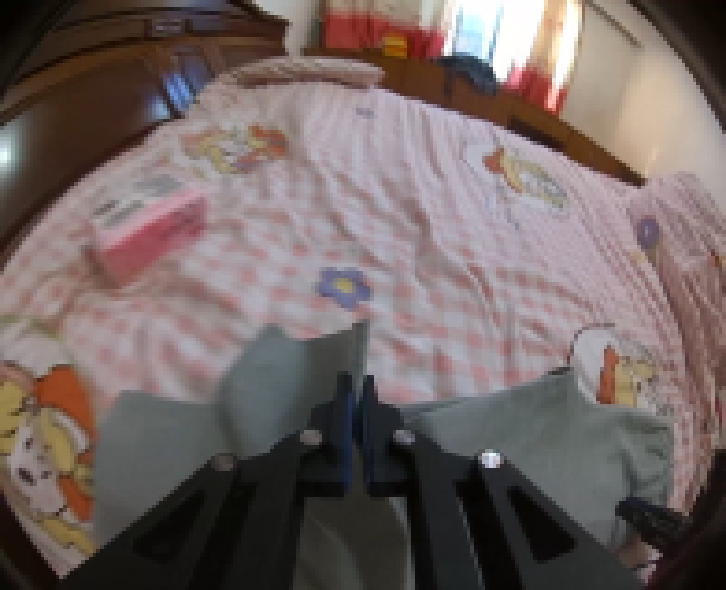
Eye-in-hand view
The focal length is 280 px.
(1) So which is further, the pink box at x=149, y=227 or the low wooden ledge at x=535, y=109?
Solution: The low wooden ledge is farther.
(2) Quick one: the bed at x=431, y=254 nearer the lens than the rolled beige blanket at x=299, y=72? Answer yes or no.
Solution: Yes
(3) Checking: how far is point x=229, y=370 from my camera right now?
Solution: Around 17.8cm.
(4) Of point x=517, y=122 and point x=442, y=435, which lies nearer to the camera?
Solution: Point x=442, y=435.
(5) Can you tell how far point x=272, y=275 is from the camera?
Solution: Roughly 25.8cm from the viewpoint.
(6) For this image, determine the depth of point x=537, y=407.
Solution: Maybe 17.6cm.
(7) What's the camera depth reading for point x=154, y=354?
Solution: Somewhere near 17.7cm.
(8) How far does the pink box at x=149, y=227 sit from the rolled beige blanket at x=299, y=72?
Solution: My estimate is 75.5cm.
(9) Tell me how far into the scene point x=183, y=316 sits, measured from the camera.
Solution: Approximately 20.9cm.
